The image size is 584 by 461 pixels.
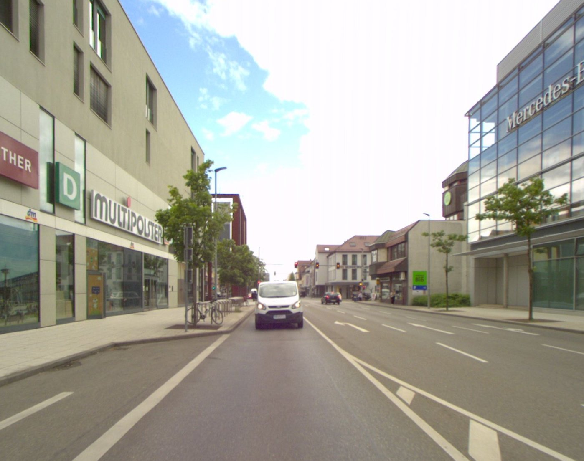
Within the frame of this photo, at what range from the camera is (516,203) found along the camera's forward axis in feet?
62.3

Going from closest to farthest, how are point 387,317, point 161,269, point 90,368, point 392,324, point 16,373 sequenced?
point 16,373 → point 90,368 → point 392,324 → point 387,317 → point 161,269

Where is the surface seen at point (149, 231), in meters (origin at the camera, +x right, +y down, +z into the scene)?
(-9.00, 0.17, 23.83)

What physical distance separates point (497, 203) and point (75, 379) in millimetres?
19649

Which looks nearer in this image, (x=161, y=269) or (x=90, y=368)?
(x=90, y=368)

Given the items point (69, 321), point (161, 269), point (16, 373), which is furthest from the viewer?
point (161, 269)

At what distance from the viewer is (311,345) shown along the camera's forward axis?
10.7m

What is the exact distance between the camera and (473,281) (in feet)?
107

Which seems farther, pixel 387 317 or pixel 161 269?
pixel 161 269

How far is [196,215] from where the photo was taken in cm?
1442

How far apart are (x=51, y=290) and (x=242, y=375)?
10.1m

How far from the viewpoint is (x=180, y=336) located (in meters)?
12.6

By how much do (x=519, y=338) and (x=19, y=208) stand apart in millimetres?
17302

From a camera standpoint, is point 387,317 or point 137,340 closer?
point 137,340

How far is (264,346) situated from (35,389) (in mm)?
5963

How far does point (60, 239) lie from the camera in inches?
581

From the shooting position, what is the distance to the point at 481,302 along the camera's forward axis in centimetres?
3213

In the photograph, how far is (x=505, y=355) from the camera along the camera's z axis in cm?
919

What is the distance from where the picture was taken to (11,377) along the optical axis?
263 inches

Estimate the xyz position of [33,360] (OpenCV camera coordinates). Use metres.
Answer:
(-6.07, 3.02, 8.25)

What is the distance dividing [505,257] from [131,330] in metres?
29.8

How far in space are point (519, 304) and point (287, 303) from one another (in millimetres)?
21998

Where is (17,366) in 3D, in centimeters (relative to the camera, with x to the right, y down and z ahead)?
(-596, 292, 759)
